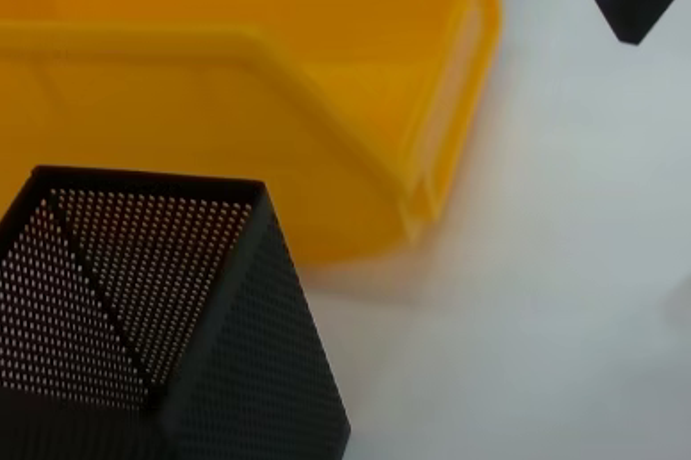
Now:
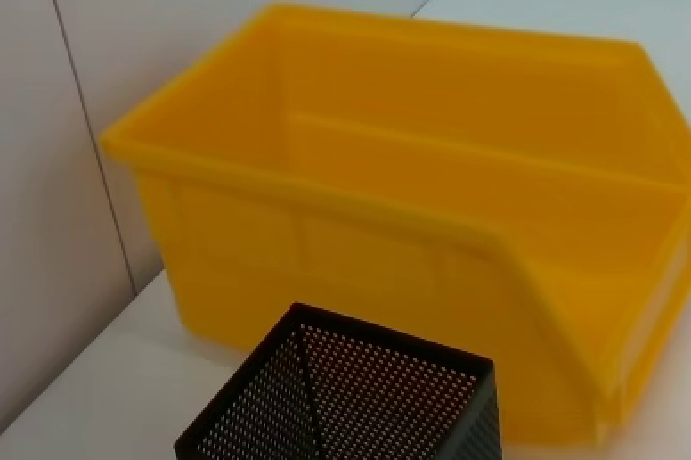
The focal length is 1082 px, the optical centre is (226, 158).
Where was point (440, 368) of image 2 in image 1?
[211, 203]
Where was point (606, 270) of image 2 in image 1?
[404, 57]
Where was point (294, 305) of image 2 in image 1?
[37, 169]
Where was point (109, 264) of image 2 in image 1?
out of view
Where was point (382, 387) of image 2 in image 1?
[157, 240]
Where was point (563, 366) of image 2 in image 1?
[359, 170]
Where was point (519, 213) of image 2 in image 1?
[304, 14]
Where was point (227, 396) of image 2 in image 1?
out of view
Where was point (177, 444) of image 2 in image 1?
out of view
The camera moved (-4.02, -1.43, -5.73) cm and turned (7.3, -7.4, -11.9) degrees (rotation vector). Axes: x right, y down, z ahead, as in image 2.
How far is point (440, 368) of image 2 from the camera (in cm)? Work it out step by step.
Same point in image 1: (211, 203)
Lens distortion: small
Corrected for the turn = (211, 203) rotated by (-7.3, 7.4, 11.9) degrees = (328, 353)
Parallax in x = 328 - 440 = -112 px
Pixels from centre = 328 - 226 = 102 px
Depth = (focal length * move right - pixels from centre * move ahead) / parallax = (1082 * (-4.02) - 102 * (-5.73)) / (-112) = (-4349.64 - (-584.46)) / (-112) = -3765.18 / (-112) = 33.6 cm
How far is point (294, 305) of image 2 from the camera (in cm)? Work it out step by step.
Same point in image 1: (37, 169)
Lens distortion: small
Corrected for the turn = (37, 169) rotated by (-7.3, 7.4, 11.9) degrees = (164, 281)
Parallax in x = 164 - 294 = -130 px
Pixels from centre = 164 - 226 = -62 px
Depth = (focal length * move right - pixels from centre * move ahead) / parallax = (1082 * (-4.02) - (-62) * (-5.73)) / (-130) = (-4349.64 - 355.26) / (-130) = -4704.9 / (-130) = 36.2 cm
